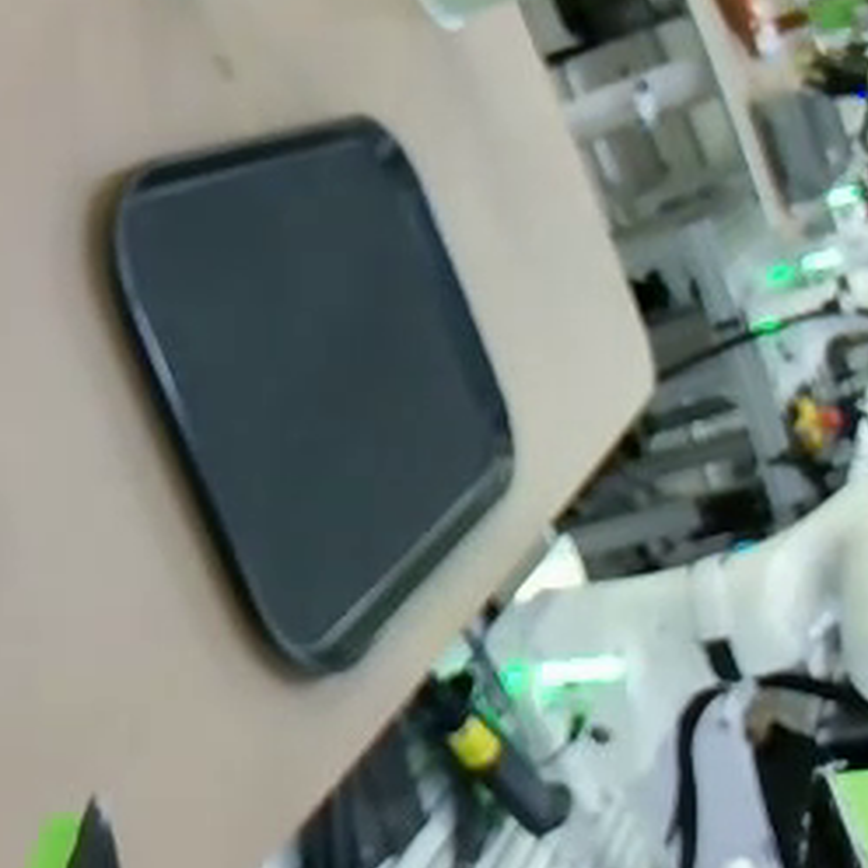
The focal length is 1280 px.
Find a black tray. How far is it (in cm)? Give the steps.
Pixel: (292, 302)
Edge pixels: (234, 150), (406, 593)
Apparent size = √((406 − 234)² + (593 − 150)²) = 475 px
Actual size ≈ 26.0 cm
Distance from the camera = focal length × actual size / apparent size = 1280 × 26.0 / 475 = 70.1 cm
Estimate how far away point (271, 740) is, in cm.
56.6
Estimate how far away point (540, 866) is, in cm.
105.0
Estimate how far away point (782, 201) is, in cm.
220.6
